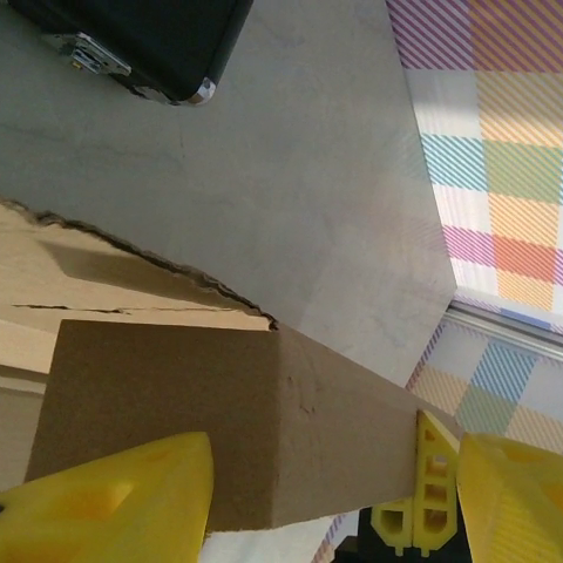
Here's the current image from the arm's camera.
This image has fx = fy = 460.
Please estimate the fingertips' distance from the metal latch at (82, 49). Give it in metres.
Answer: I estimate 0.212 m.
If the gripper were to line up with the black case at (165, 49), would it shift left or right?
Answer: Left, as far as I can tell.
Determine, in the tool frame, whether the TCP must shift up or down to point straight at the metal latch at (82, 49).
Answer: It's up.
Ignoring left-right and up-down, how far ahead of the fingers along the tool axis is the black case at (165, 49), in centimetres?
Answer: About 16.8 cm.
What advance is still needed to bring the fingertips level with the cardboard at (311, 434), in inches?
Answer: Something like 0.7 in.
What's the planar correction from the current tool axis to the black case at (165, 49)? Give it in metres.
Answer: Go 0.077 m to the left and 0.077 m up.
